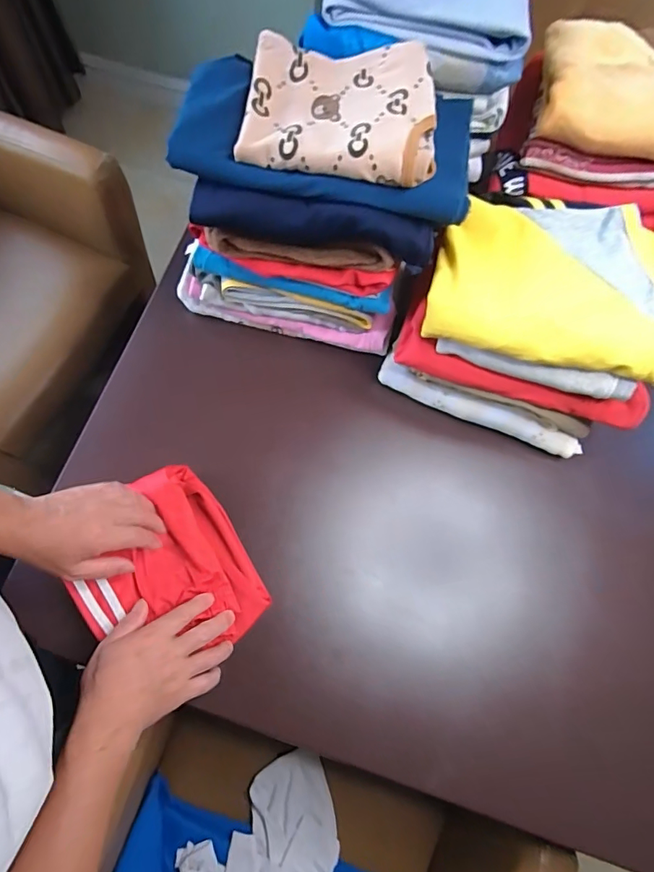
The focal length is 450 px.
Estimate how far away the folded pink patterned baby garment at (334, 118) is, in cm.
46.4
